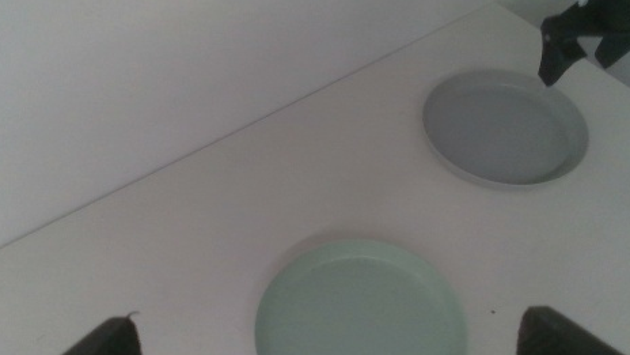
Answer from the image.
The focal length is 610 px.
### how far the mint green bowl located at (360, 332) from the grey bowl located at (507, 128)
32.5 cm

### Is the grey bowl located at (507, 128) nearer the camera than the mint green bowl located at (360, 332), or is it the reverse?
the mint green bowl

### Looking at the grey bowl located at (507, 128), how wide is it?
18.9 cm

